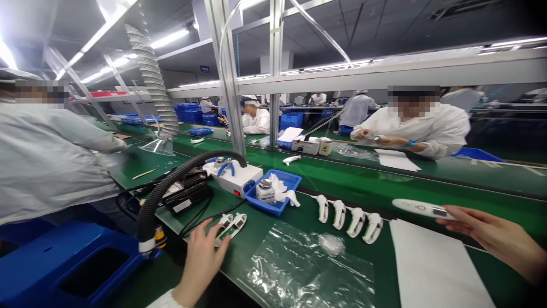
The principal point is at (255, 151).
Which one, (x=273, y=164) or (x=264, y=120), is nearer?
(x=273, y=164)

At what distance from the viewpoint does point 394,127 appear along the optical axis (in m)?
0.817

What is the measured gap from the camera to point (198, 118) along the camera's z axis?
17.777 feet

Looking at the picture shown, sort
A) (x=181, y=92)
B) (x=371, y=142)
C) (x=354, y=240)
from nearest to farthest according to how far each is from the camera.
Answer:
(x=354, y=240), (x=181, y=92), (x=371, y=142)

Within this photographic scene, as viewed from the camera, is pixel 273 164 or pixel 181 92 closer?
pixel 181 92

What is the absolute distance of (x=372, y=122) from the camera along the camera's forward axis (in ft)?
3.012

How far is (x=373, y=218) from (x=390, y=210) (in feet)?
0.244

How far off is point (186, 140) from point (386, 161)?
1466 millimetres

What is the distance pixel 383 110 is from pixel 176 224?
1.362 m

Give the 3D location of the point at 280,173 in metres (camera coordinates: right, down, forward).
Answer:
(0.104, 0.123, 0.563)

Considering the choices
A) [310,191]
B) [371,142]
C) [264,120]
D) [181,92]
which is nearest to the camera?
[310,191]

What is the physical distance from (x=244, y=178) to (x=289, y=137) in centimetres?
69.1

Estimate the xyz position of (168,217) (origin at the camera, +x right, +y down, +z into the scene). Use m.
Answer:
(-0.292, 0.292, 0.446)

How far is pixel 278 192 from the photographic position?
20.11 inches

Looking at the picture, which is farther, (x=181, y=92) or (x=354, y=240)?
(x=181, y=92)

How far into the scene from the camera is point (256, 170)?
1.710 feet

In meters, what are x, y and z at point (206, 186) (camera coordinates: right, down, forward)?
(-0.185, 0.174, 0.502)

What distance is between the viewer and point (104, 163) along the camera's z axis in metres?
0.876

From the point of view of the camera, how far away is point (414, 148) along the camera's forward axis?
723mm

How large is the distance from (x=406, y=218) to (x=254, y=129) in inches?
45.48

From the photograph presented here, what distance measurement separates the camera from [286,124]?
3359 mm

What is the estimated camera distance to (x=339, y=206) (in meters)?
0.417

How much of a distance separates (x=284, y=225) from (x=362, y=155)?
28.99 inches
